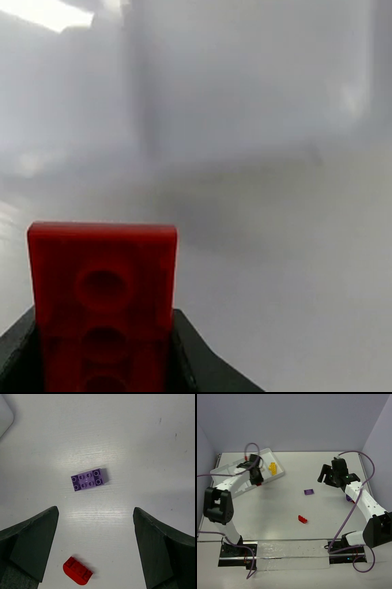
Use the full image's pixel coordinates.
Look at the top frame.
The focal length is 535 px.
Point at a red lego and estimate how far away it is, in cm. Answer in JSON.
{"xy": [104, 328], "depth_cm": 12.5}
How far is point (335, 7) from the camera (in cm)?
19.5
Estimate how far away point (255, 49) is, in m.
0.20
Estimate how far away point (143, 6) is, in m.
0.19
